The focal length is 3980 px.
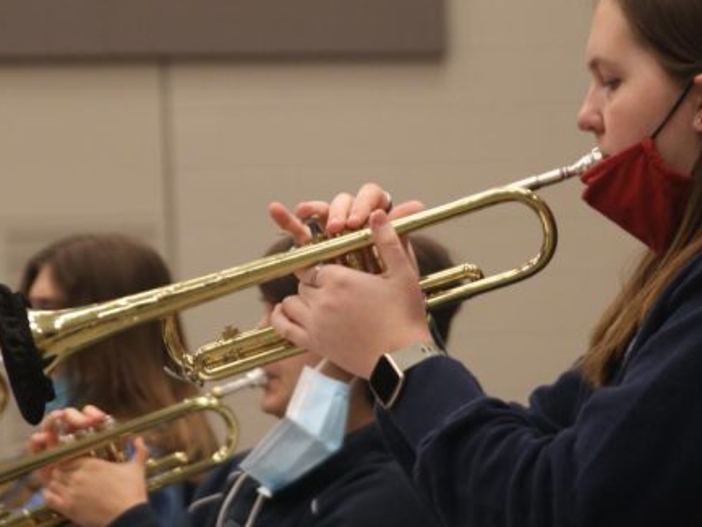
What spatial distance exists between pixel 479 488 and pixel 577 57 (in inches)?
482

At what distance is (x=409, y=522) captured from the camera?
4914 millimetres

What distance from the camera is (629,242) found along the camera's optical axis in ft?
50.5

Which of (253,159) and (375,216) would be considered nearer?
(375,216)

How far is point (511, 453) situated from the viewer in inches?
130

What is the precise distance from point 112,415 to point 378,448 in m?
0.84

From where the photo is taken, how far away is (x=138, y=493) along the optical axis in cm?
506

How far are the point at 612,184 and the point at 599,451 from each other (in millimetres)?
409

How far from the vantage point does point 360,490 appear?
16.3 ft

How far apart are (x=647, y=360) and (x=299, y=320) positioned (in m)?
0.51

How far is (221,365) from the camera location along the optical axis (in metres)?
4.38

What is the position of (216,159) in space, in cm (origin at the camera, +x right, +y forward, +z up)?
(-50, 1490, 39)

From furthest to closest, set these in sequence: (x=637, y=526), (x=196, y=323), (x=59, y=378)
(x=196, y=323) → (x=59, y=378) → (x=637, y=526)

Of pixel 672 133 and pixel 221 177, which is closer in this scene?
pixel 672 133

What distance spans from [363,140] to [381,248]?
11351 millimetres

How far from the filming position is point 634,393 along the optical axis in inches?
126

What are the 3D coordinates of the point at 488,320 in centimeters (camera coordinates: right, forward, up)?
(52, 1501, -21)

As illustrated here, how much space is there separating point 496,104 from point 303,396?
10.5 metres

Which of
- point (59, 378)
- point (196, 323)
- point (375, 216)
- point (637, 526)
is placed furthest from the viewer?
point (196, 323)

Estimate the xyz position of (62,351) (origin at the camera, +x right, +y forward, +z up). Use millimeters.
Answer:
(-315, 4351, -96)

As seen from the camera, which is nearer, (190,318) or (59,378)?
(59,378)

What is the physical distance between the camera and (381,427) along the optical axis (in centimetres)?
356

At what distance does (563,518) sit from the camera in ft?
10.4
